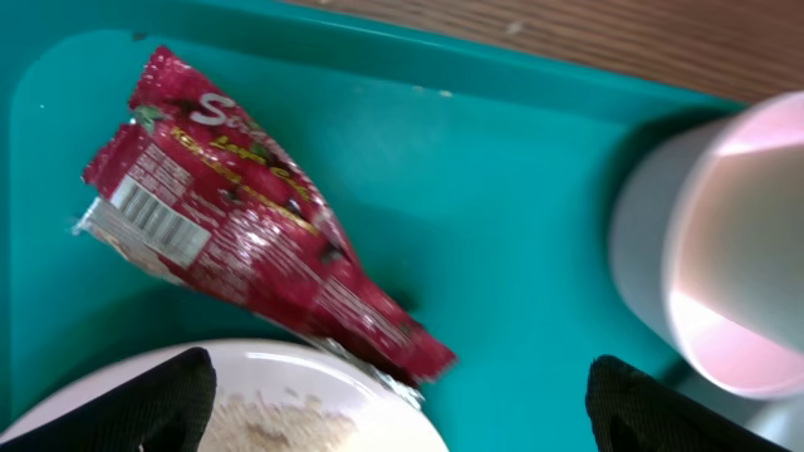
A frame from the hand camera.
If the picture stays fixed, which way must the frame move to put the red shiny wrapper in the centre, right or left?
left
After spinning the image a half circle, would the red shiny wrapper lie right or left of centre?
right
